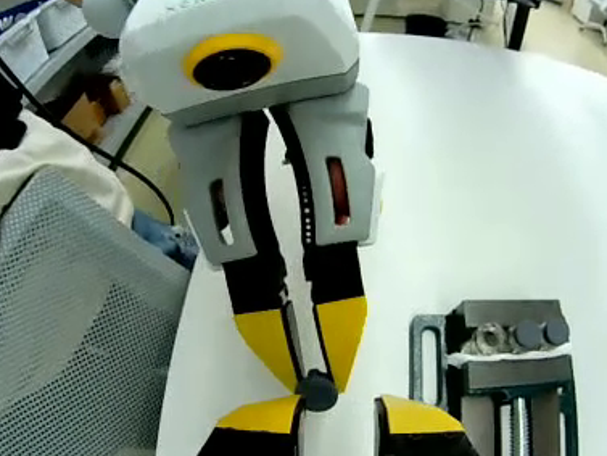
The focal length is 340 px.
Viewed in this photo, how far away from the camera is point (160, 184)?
4.735 feet

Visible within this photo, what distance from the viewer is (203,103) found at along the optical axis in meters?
0.113

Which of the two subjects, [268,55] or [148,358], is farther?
[148,358]

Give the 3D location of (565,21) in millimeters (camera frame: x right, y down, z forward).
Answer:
(2994, -2471, 2527)

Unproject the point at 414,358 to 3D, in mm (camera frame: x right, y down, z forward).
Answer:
(79, 94, 223)

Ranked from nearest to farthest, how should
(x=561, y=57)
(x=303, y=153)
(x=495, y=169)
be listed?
(x=303, y=153), (x=495, y=169), (x=561, y=57)

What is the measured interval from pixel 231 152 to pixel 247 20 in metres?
0.067

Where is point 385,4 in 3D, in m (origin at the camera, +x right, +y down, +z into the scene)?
(0.624, -1.816, 2.259)

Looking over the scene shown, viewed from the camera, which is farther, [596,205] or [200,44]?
[596,205]

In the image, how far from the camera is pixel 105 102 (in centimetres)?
149.3

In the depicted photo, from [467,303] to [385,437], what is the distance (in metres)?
0.152

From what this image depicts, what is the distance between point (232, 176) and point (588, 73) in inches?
28.62

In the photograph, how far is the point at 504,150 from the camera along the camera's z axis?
33.6 centimetres

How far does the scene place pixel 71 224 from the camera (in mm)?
207

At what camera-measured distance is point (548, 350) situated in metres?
0.169

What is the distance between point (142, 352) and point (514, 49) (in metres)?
0.942

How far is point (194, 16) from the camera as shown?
0.226 ft

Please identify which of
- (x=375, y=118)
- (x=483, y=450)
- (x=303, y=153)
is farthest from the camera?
(x=375, y=118)

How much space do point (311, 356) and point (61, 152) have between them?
25.2 centimetres

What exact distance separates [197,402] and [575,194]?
0.428 m

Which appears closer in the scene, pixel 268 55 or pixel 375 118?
pixel 268 55

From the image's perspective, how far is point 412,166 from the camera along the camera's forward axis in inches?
13.11

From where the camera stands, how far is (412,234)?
0.288 m
